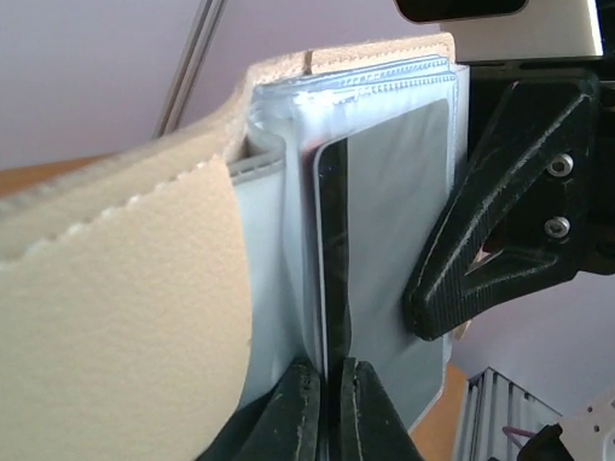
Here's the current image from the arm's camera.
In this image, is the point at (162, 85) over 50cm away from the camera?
Yes.

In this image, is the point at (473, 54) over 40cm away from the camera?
No.

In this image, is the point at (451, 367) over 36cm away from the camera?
Yes.

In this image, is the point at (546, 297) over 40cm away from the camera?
Yes.

